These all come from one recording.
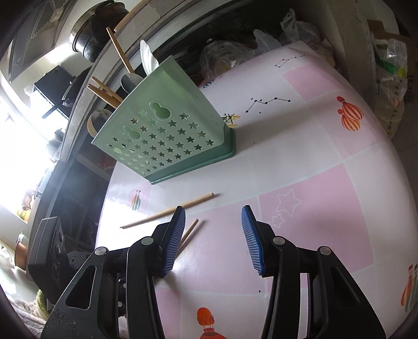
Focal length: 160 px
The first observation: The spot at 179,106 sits 0.153 metres from the camera.
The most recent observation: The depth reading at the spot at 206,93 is 0.361 metres.
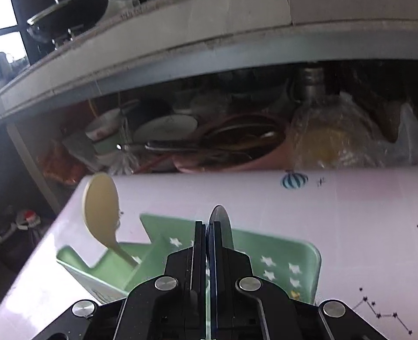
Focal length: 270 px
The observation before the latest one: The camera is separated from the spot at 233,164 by 0.201 metres.
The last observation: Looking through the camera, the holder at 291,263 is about 0.147 metres away.
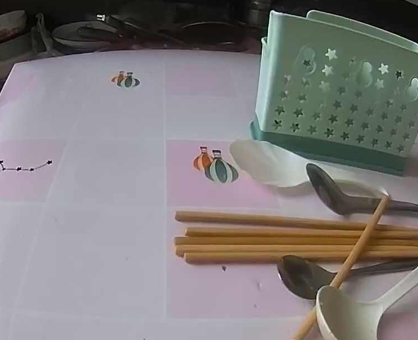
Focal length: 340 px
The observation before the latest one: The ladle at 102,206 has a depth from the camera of 0.217 metres.
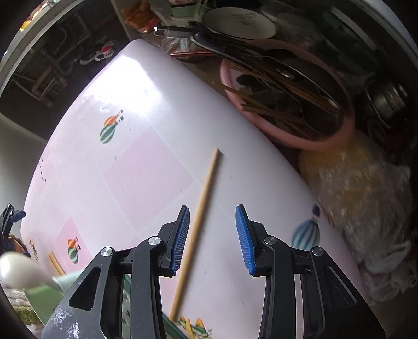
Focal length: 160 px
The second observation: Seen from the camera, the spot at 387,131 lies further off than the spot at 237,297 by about 0.331 metres.
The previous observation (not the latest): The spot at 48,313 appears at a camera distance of 0.183 metres.
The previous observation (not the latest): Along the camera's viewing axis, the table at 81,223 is 0.246 metres out.
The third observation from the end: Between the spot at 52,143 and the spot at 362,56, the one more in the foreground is the spot at 362,56.
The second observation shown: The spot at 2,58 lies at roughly 1.055 metres from the camera.
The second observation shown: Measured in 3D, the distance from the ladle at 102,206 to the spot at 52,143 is 0.861 metres.
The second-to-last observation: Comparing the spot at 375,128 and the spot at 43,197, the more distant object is the spot at 375,128.
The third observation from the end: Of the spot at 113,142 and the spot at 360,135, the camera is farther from the spot at 113,142.
